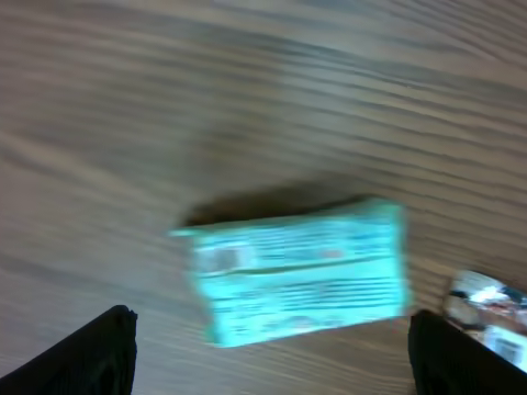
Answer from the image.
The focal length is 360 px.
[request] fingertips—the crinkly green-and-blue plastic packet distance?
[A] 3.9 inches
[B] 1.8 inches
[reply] [A] 3.9 inches
